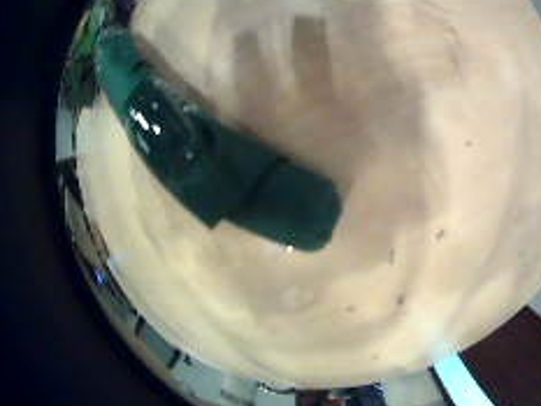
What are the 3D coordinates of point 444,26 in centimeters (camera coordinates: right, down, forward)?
(7.9, -9.1, 2.5)

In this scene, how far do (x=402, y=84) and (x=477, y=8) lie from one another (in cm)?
9.1

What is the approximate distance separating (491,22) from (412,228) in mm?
154

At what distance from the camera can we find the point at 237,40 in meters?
0.076

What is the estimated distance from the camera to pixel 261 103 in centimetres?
8.2

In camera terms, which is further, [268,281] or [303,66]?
[268,281]

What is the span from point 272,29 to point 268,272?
142mm

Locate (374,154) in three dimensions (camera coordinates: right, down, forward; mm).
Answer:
(48, -21, 70)

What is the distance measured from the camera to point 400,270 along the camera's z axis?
91 mm

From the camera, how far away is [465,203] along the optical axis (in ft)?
0.195

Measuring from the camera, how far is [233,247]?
125 millimetres

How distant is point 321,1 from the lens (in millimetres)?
51

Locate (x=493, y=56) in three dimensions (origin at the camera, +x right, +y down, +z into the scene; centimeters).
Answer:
(11.7, -7.8, 1.4)

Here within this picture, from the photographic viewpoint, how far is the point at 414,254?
8.4cm

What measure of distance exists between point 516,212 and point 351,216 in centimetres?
13.3

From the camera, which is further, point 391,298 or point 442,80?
point 391,298

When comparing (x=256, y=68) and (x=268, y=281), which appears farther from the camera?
(x=268, y=281)

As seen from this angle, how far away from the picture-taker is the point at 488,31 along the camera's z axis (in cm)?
0.7

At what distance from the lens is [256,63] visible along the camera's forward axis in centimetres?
7.6

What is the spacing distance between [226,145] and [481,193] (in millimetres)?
139

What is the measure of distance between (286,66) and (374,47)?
0.150ft
